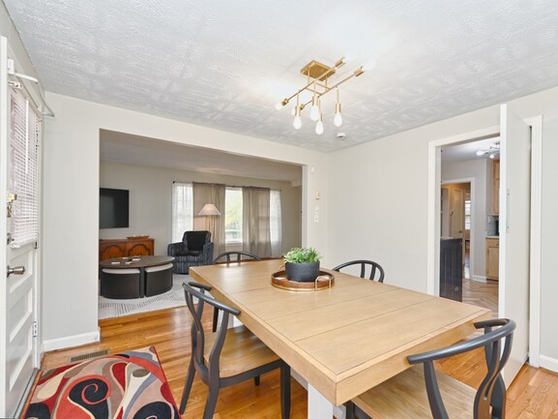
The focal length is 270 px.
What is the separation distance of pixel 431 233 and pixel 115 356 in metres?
3.35

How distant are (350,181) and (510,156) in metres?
2.25

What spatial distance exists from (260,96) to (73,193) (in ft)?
6.54

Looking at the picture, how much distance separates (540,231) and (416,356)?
7.43 ft

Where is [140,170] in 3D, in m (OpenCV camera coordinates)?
(-3.15, -0.88, 6.22)

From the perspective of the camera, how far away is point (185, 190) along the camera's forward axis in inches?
264

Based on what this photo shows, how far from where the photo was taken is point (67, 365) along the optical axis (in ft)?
7.28

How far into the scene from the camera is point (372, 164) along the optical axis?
3.75 meters

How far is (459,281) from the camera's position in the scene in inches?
140

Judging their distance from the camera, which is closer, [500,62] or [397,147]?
[500,62]

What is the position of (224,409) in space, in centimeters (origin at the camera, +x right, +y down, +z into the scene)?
(-34, 128, 173)

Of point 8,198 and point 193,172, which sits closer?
point 8,198

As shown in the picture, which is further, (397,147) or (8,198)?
(397,147)

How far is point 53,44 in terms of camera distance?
1773 mm

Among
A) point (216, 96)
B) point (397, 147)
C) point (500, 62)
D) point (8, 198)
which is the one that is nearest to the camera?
point (8, 198)

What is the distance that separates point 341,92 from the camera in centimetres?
232

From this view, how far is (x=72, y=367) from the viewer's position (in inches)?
86.1

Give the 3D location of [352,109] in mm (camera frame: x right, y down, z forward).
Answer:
(741, -1000, 2688)

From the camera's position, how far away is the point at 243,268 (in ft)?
7.74

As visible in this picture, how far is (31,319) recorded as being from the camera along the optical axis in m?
2.03

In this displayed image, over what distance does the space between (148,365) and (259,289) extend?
1320 millimetres

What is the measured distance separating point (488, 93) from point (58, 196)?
157 inches

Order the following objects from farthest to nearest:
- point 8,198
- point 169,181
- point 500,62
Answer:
point 169,181 → point 500,62 → point 8,198
